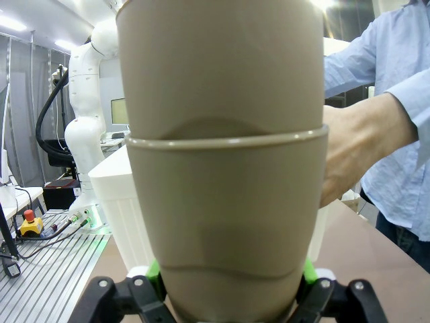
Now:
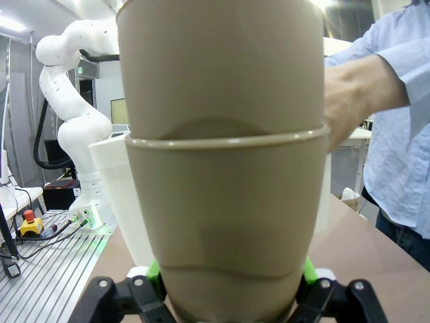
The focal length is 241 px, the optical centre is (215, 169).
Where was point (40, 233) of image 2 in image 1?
[40, 232]
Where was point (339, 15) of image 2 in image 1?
[340, 16]
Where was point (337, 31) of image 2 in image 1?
[338, 31]
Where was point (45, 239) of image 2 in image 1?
[45, 239]
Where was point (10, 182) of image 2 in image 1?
[10, 181]
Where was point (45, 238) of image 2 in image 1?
[45, 238]
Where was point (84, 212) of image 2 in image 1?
[85, 212]
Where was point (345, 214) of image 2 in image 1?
[345, 215]
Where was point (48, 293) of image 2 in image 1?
[48, 293]
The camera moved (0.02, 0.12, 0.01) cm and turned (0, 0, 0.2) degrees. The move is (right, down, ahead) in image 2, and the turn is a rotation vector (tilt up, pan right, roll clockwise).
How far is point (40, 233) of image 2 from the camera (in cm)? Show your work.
Same point in image 1: (40, 232)
Lens distortion: too large to triangulate
Estimated depth: about 70.6 cm
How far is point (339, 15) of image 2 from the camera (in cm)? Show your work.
Same point in image 1: (340, 16)
Lens distortion: too large to triangulate
Estimated depth: about 474.9 cm
